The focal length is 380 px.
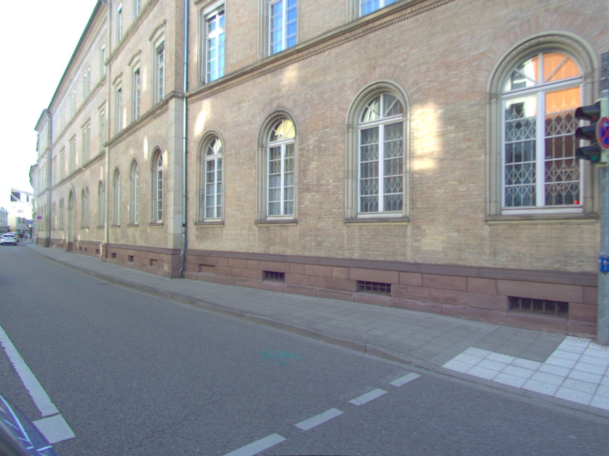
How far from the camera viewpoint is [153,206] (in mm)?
14613

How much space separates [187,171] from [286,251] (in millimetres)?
5119

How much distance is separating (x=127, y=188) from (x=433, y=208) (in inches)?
565

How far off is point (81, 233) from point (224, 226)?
20603 mm

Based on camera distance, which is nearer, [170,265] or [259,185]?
[259,185]

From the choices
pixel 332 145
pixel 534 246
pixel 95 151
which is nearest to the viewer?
pixel 534 246

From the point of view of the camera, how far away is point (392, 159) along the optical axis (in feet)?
26.9

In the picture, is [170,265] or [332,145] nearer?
[332,145]

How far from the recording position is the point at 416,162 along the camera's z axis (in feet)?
23.9

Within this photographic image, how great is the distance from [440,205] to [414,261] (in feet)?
3.85

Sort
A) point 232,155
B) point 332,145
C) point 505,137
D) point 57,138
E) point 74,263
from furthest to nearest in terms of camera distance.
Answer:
1. point 57,138
2. point 74,263
3. point 232,155
4. point 332,145
5. point 505,137

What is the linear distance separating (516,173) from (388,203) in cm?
254

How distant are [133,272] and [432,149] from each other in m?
12.0

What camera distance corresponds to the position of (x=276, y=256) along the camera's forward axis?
9.81m

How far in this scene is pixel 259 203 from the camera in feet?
33.7

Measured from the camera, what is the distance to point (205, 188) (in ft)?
40.6

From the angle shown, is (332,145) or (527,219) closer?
(527,219)

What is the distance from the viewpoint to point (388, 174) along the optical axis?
311 inches

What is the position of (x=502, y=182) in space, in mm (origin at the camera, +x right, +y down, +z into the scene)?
(3363, -745, 6360)

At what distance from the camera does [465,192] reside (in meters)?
6.66

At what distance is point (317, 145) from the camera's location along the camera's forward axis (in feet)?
29.2

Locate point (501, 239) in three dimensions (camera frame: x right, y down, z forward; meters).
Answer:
(3.28, 0.19, 6.24)

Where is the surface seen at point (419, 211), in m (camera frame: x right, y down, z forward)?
(2.22, -0.31, 7.25)
